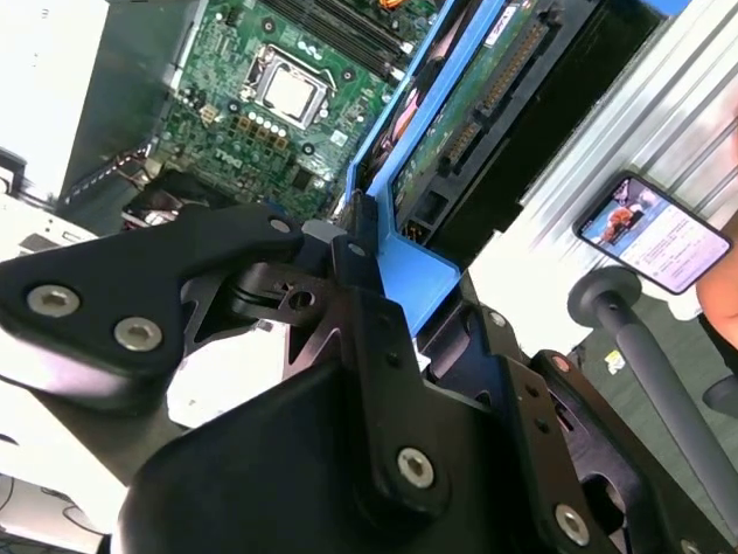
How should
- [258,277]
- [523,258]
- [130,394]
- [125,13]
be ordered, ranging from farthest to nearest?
[523,258], [125,13], [258,277], [130,394]

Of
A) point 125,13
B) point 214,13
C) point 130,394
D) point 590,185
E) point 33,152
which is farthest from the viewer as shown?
point 590,185

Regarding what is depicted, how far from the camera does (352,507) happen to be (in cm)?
6.3

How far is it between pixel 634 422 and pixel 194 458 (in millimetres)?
2198

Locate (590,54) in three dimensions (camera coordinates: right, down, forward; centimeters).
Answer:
(5.2, -5.3, 10.8)

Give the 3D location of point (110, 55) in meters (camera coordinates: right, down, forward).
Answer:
(-0.156, -0.134, 0.276)

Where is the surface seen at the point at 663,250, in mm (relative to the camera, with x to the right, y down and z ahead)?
(312, -28, 484)

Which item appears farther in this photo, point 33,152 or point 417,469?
point 33,152

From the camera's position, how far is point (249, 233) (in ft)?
0.328

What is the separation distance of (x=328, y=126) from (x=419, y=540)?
15.59 inches

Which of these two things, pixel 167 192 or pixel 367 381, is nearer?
pixel 367 381

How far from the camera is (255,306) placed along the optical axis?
0.104 m

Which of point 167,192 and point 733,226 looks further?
point 733,226

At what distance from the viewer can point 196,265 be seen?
85mm

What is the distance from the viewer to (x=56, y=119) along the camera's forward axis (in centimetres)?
27.9

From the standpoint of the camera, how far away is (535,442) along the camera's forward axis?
81mm

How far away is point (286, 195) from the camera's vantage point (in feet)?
1.488

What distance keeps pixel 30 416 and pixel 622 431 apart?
0.363 ft

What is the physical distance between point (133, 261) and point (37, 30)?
0.865ft

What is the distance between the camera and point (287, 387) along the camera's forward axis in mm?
76

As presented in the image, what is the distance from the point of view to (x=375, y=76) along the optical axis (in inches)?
15.46

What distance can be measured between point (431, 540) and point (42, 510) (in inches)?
99.76

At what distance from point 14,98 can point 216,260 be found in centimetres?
27.9
